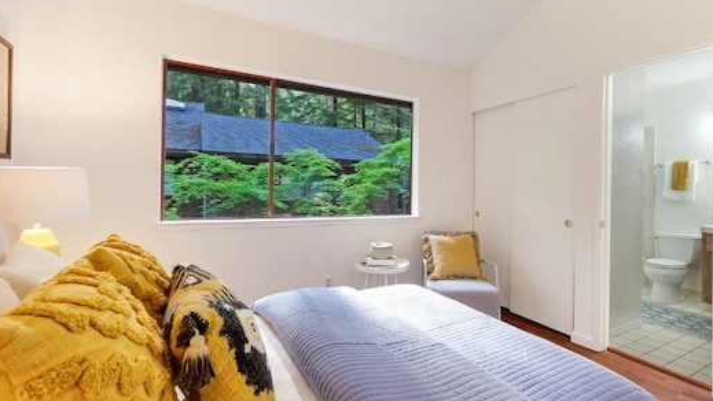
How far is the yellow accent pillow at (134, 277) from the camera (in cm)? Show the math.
Endpoints: (83, 256), (161, 326)
Real size ≈ 31.1 cm
Size in the image = √((161 - 83)² + (326 - 256)²) = 105 px
Focal length ≈ 370 px
Distance = focal length · real size / size in the image = 370 · 31.1 / 105 = 109.6 cm
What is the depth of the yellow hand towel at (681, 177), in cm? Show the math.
Endpoints: (680, 160), (679, 191)
Real size ≈ 34.1 cm
Size in the image = √((680 - 679)² + (191 - 160)²) = 31 px
Distance = focal length · real size / size in the image = 370 · 34.1 / 31 = 407.0 cm
